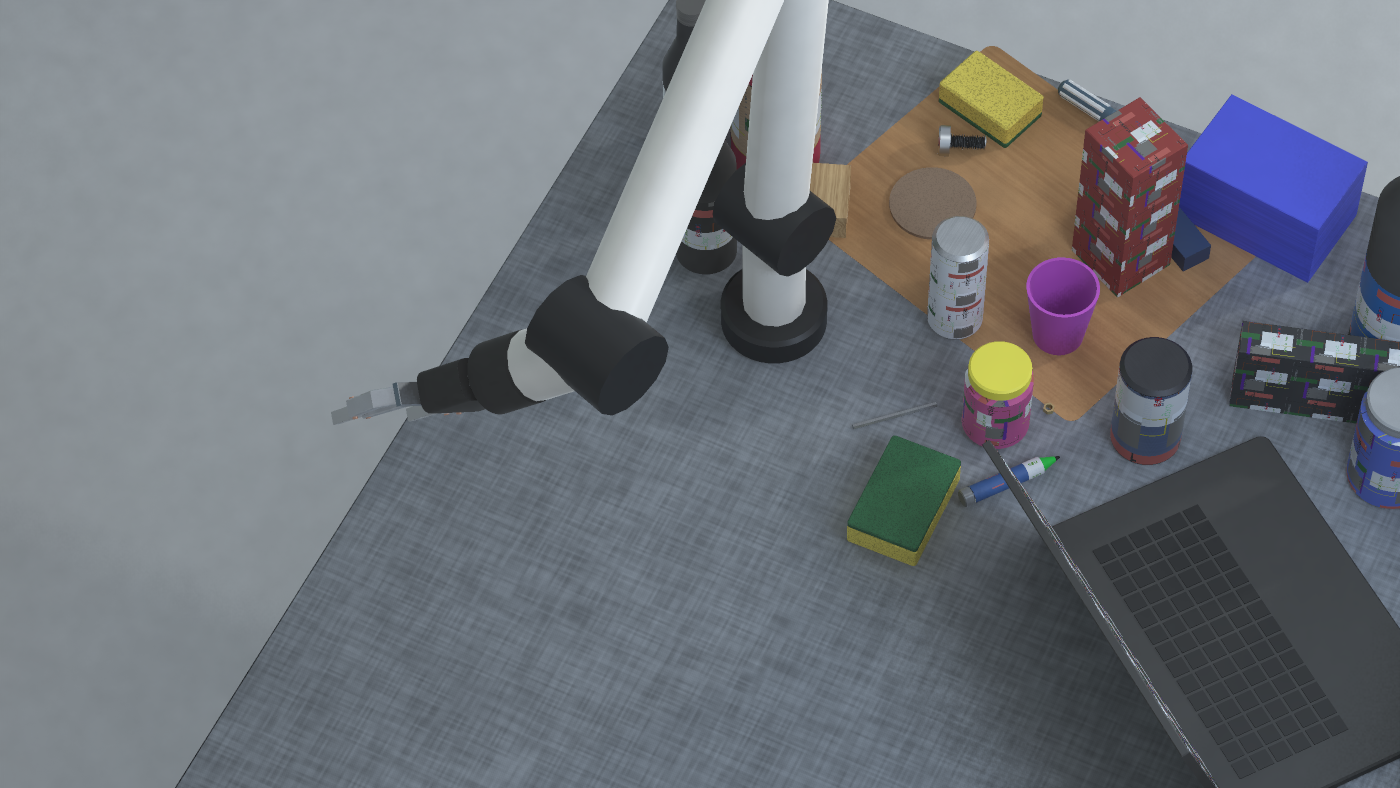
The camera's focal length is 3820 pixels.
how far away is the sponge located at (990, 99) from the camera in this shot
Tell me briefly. The sponge located at (990, 99) appears at a camera distance of 3.76 m.
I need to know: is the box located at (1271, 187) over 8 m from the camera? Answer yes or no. no
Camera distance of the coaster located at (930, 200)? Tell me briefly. The coaster located at (930, 200) sits 3.73 m from the camera.
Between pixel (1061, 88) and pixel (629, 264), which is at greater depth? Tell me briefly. Of pixel (1061, 88) and pixel (629, 264), the camera is farther from pixel (1061, 88).
